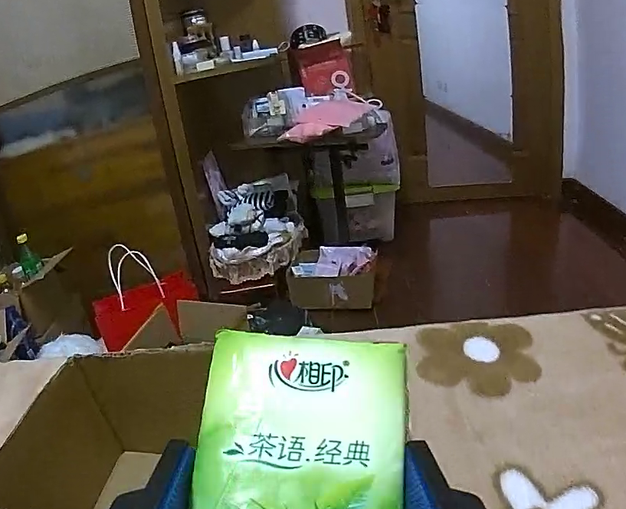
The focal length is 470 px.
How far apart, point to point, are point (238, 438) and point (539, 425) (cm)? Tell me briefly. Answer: Estimated: 30.5 centimeters.
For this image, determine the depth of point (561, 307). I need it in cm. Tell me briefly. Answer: Around 127.3 centimeters.
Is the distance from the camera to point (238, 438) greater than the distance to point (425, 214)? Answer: No.
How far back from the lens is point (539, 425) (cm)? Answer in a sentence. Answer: That's 32.1 centimeters.
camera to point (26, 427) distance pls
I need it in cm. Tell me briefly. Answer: Estimated at 25.4 centimeters.
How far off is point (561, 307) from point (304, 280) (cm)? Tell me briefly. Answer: About 76.9 centimeters, straight-line.
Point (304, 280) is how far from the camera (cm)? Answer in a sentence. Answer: I'd say 128.6 centimeters.
